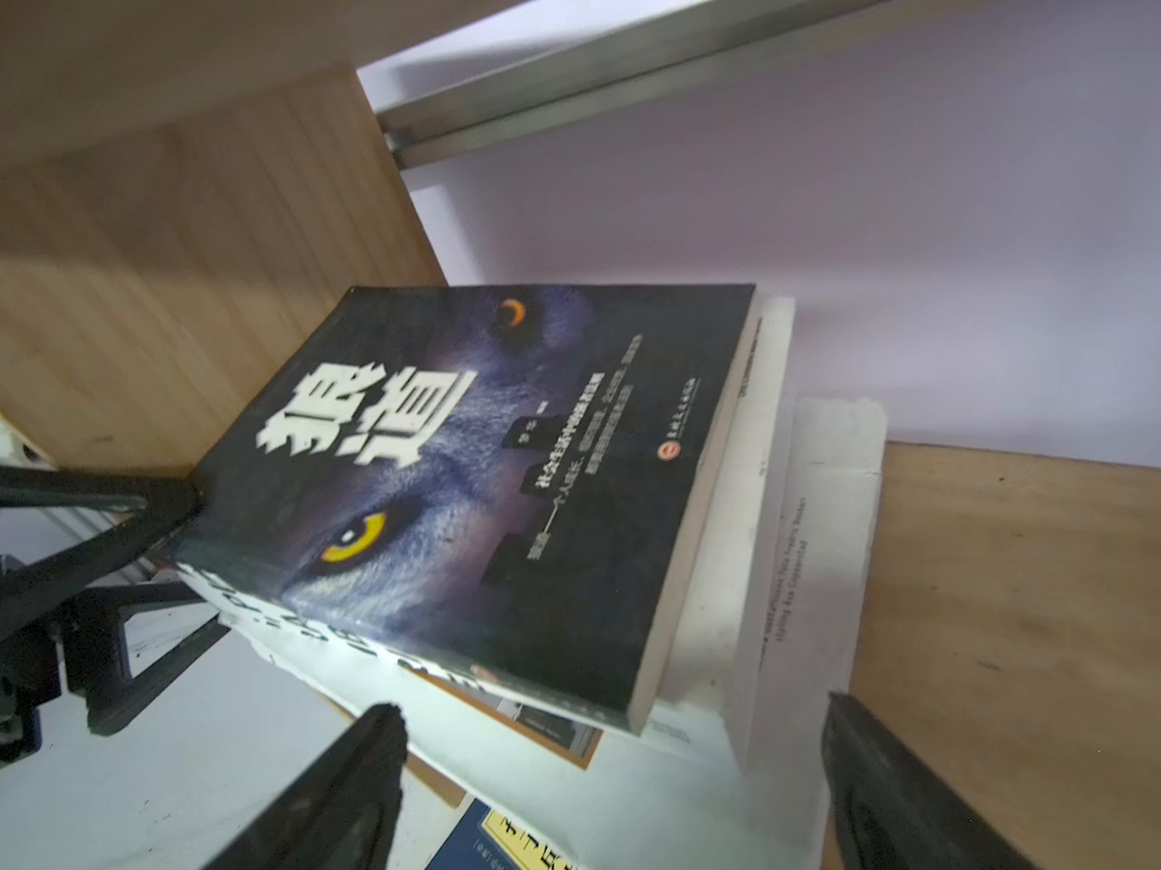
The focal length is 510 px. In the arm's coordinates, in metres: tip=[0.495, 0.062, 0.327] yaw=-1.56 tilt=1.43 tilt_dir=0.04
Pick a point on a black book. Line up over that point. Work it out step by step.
Black book: pixel (456, 485)
Going straight down, the gripper lands at: (658, 846)
Offset right in the image ≈ -0.044 m
Offset up in the image ≈ 0.074 m
Image right, in the arm's axes = (cos(yaw), sin(yaw)) = (cos(-1.56), sin(-1.56)) = (0.011, -1.000)
Image up, in the arm's axes = (-sin(yaw), cos(yaw)) = (1.000, 0.011)
Move = offset right × image right + offset up × image up = -0.044 × (0.011, -1.000) + 0.074 × (1.000, 0.011) = (0.074, 0.045) m
New position = tip + move = (0.495, 0.062) + (0.074, 0.045) = (0.569, 0.107) m
Distance to move = √(0.074² + 0.045²) = 0.087 m
Already lined up (within 0.02 m)? 0.087 ≥ 0.02, so no
